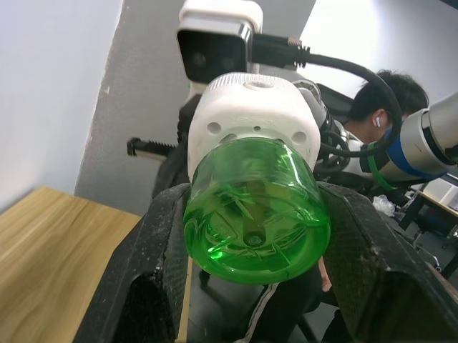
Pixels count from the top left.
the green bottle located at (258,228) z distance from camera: 8.3 cm
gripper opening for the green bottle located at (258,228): 4.0 cm
